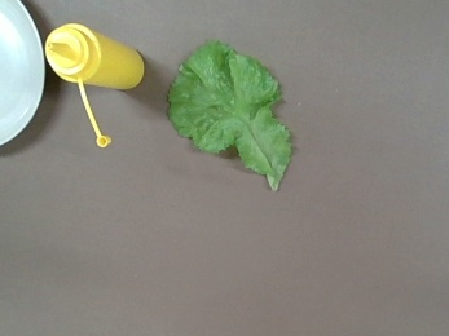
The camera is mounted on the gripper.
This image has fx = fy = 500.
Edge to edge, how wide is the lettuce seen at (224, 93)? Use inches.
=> I'd put it at 5.6 inches.
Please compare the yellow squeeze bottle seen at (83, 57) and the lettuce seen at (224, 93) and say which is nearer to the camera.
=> The yellow squeeze bottle, by the look of it.
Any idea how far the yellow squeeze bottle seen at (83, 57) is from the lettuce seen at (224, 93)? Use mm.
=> It's about 170 millimeters.
